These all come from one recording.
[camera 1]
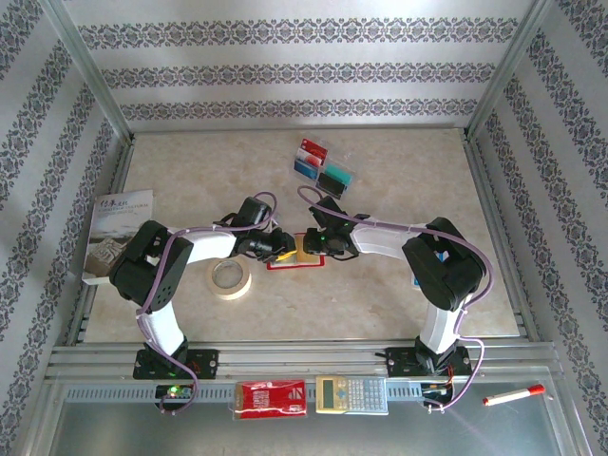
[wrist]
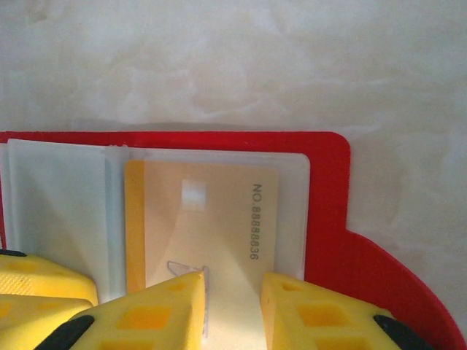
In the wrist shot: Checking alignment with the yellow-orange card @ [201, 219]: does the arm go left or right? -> Left, as far as I can tell.
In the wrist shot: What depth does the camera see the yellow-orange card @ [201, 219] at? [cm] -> Its depth is about 9.6 cm.
